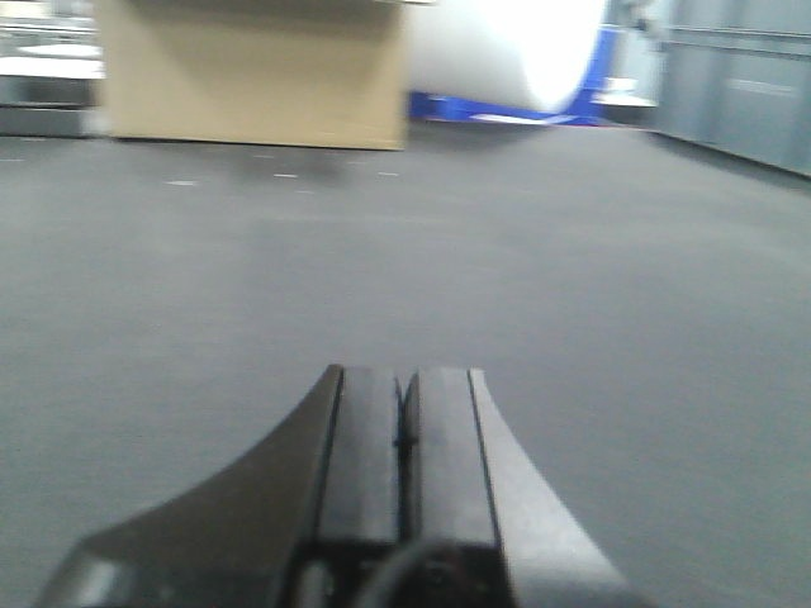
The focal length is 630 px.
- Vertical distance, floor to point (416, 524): 14.8 centimetres.
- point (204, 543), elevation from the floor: 15.4 centimetres.
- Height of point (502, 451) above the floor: 14.8 centimetres.
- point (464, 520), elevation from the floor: 15.0 centimetres.
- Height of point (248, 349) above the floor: 0.0 centimetres.
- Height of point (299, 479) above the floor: 15.1 centimetres.
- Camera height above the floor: 20.5 centimetres.
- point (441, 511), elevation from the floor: 14.9 centimetres.
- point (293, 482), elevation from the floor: 15.1 centimetres.
